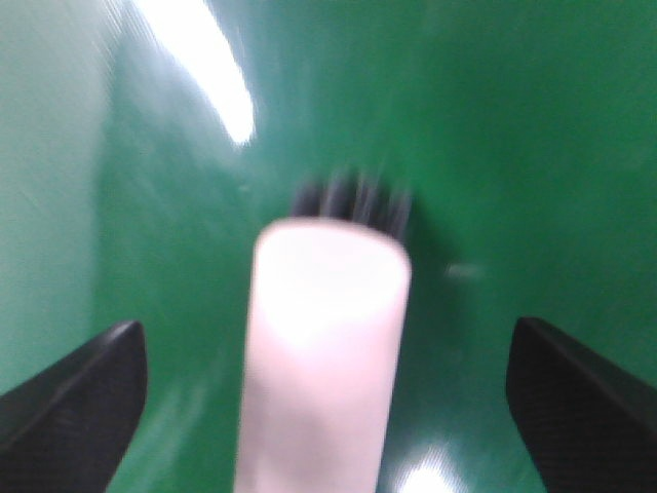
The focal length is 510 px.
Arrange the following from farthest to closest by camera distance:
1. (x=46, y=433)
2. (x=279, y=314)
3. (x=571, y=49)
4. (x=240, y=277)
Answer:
(x=240, y=277) > (x=571, y=49) > (x=279, y=314) > (x=46, y=433)

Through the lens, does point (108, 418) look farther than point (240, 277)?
No

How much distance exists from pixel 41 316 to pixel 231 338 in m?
0.074

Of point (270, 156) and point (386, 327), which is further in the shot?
point (270, 156)

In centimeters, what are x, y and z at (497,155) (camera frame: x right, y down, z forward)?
(5.5, -2.5, 16.7)

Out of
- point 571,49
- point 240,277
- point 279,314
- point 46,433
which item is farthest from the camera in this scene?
point 240,277

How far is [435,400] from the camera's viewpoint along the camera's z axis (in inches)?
7.52

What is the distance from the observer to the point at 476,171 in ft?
0.554

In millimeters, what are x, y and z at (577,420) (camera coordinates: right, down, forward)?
(39, 30, 81)

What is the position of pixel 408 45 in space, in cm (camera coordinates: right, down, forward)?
(2.5, -5.9, 16.1)

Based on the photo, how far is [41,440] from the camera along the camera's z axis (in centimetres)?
7.4

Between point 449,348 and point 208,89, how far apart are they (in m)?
0.123

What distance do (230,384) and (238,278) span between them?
4.3 centimetres

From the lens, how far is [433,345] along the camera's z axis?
18.6 centimetres

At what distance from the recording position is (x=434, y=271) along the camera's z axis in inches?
7.05

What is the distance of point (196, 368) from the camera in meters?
0.196

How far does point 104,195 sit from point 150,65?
4.9 cm

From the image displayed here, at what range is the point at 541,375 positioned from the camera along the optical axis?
10.0 centimetres

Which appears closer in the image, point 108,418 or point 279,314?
point 108,418

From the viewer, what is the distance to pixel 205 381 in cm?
19.7

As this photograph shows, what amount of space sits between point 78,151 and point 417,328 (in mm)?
135

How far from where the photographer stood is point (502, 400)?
15.9 cm

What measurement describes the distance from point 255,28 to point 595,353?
0.133m
